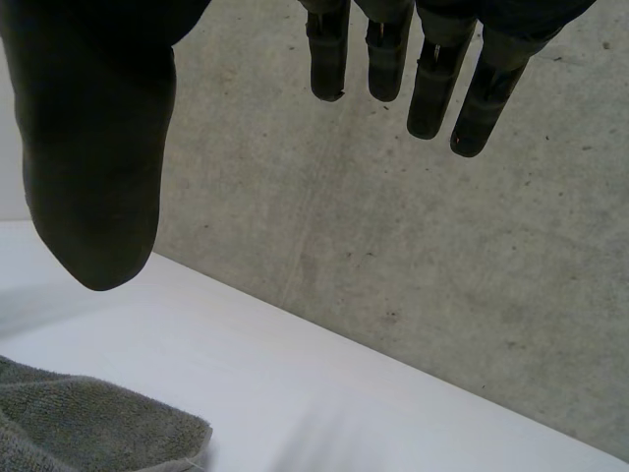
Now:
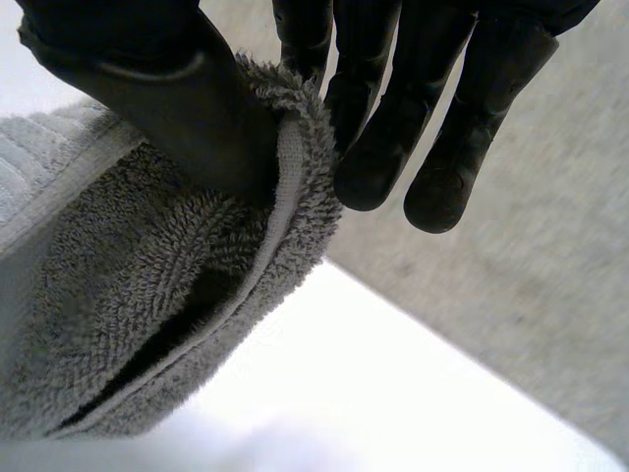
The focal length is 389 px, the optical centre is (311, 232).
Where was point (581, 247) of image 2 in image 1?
[549, 266]
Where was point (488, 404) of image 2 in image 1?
[507, 439]
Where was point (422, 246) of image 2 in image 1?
[403, 291]
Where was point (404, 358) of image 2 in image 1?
[415, 408]
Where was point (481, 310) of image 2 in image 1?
[472, 344]
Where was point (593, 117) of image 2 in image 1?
[530, 151]
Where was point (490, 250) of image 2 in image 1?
[469, 283]
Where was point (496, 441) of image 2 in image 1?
out of view
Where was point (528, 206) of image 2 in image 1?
[494, 236]
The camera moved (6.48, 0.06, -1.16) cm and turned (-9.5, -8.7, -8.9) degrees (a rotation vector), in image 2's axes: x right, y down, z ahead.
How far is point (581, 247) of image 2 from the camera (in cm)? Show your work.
Match in image 1: (549, 266)
Lens distortion: small
Without the rotation = (549, 266) rotated by (9.5, 8.7, 8.9) degrees = (632, 247)
Disparity in x = 632 - 581 = 51 px
Pixels from centre = 632 - 311 = 321 px
Depth = (focal length * move right - pixels from centre * move ahead) / disparity = (389 * 6.48 - 321 * (-1.16)) / 51 = (2520.72 - (-372.36)) / 51 = 2893.08 / 51 = 56.7 cm
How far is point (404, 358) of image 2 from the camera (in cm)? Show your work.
Match in image 1: (415, 408)
Lens distortion: small
Without the rotation = (415, 408) rotated by (9.5, 8.7, 8.9) degrees = (449, 359)
Disparity in x = 449 - 404 = 45 px
Pixels from centre = 449 - 311 = 138 px
Depth = (focal length * move right - pixels from centre * move ahead) / disparity = (389 * 6.48 - 138 * (-1.16)) / 45 = (2520.72 - (-160.08)) / 45 = 2680.8 / 45 = 59.6 cm
